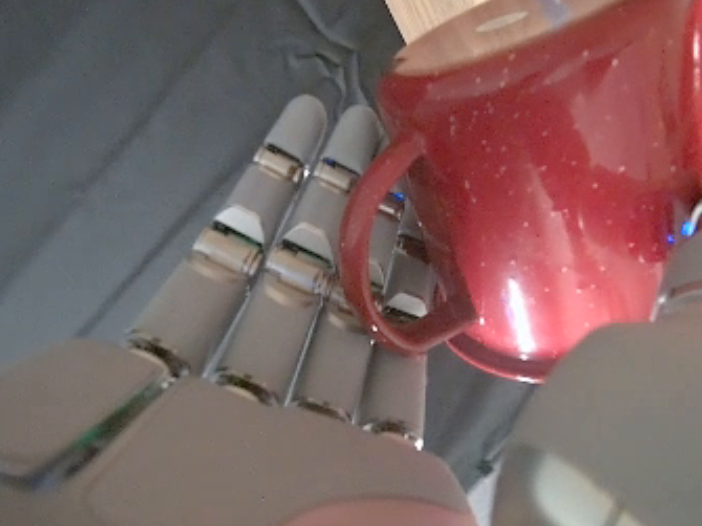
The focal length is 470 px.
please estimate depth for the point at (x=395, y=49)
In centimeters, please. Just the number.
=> 55.1
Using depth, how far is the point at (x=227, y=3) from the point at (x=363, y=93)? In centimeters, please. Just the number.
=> 16.5
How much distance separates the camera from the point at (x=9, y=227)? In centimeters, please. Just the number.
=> 48.3
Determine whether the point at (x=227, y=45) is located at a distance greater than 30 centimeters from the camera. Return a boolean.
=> True
